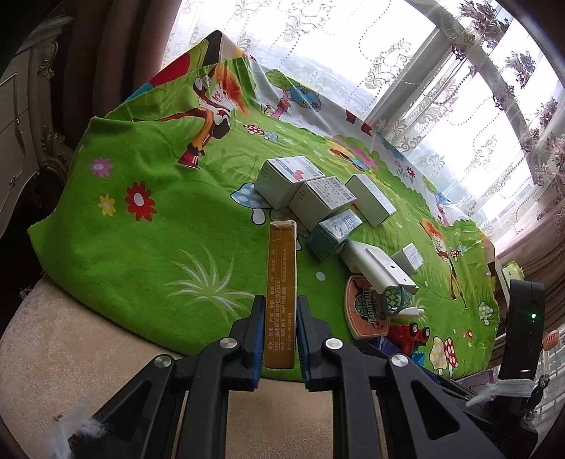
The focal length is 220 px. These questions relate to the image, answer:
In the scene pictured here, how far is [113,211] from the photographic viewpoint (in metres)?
0.133

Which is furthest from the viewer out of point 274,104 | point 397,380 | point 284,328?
point 274,104

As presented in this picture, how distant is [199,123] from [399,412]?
0.954 feet

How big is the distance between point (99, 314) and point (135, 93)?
22.2cm

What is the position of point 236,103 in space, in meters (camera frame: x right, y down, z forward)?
(-0.078, -0.263, 0.340)

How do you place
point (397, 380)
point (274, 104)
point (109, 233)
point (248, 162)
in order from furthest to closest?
point (274, 104), point (248, 162), point (109, 233), point (397, 380)

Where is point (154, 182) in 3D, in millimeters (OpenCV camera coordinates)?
(-111, -55, 167)

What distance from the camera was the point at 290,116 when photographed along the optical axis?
0.453 metres

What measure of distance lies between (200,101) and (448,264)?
594 mm

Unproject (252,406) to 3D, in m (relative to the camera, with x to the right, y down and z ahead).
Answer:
(-0.017, 0.108, 0.115)

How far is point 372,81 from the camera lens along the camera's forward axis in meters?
0.449

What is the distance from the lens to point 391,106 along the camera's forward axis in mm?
488

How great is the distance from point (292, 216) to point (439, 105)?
0.660 m

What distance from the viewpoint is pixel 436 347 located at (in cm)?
22.6

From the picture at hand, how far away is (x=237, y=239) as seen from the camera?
0.186m

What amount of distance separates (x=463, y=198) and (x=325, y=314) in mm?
835

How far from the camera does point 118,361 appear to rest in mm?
94

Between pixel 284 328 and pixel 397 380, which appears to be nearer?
pixel 397 380

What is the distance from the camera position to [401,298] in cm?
17.0

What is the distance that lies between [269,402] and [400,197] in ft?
1.763

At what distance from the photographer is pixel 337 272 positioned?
0.217 metres

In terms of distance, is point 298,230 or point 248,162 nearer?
point 298,230
